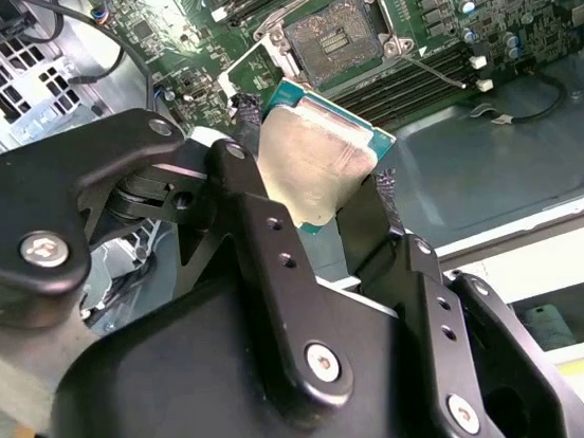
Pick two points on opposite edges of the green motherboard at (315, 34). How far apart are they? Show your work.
Physical size ≈ 33.6 cm
Opposite edges: (120, 34), (581, 34)
Apparent size = 581 - 120 = 461 px
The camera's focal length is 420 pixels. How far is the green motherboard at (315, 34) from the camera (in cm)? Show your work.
Distance from the camera = focal length · physical size / apparent size = 420 · 33.6 / 461 = 30.6 cm
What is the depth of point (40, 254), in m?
0.061
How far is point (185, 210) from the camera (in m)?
0.105
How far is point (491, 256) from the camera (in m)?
0.225
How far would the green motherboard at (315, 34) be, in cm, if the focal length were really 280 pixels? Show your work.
Distance from the camera = focal length · physical size / apparent size = 280 · 33.6 / 461 = 20.4 cm
